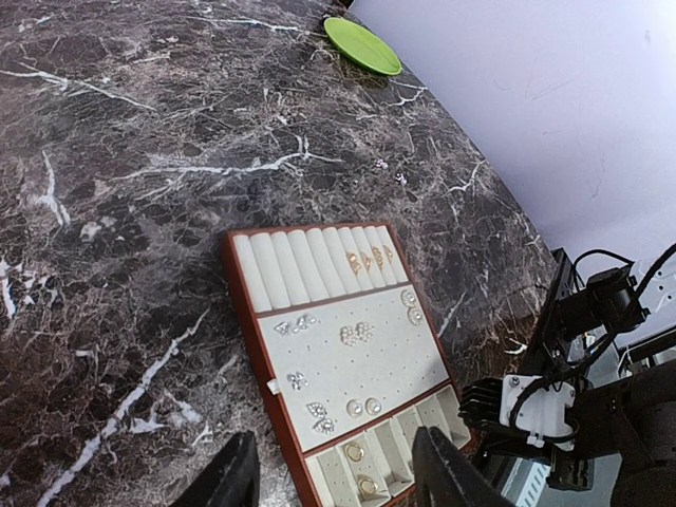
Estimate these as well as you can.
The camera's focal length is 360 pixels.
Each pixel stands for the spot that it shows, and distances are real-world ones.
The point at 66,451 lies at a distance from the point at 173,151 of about two hundred thirty-two millimetres.
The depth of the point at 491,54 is five hundred seventy-eight millimetres.
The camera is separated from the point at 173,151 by two hundred seventy millimetres.
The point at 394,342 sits two hundred sixty-eight millimetres from the camera.
